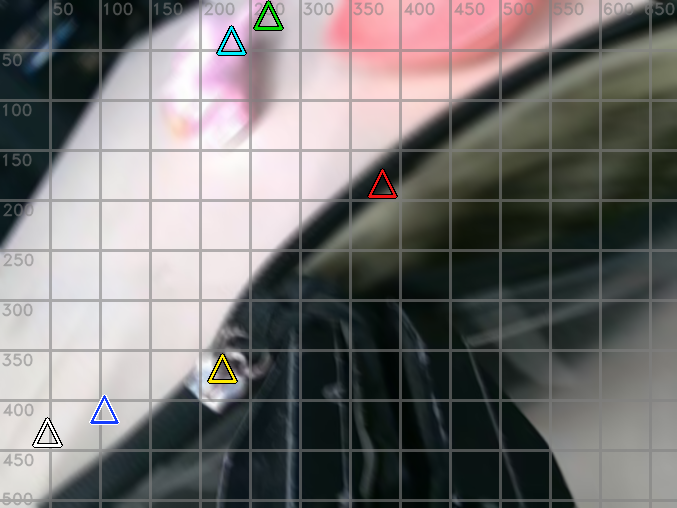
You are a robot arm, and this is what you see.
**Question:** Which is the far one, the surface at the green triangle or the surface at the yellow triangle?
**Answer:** the surface at the green triangle

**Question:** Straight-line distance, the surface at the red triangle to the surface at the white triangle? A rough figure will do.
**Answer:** 36 cm

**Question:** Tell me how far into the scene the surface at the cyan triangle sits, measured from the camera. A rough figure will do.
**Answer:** 42 cm

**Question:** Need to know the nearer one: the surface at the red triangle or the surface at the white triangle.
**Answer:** the surface at the red triangle

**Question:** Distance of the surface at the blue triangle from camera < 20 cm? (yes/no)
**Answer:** no

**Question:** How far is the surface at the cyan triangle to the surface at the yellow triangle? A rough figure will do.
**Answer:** 37 cm

